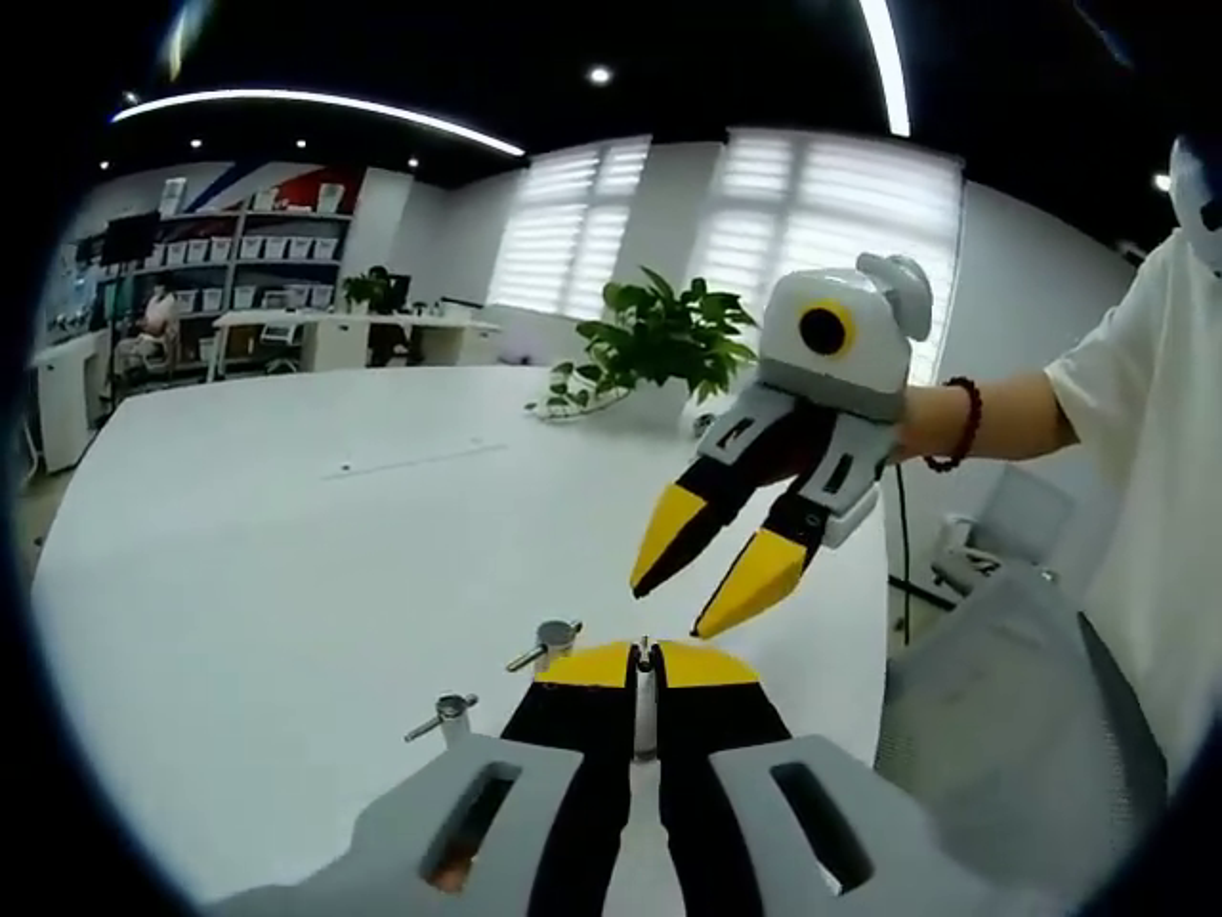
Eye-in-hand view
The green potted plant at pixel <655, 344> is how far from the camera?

82.0 cm

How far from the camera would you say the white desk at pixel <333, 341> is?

212.5 cm

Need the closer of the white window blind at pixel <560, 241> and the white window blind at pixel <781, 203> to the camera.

The white window blind at pixel <781, 203>

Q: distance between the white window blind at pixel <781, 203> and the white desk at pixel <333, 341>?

320.2 cm

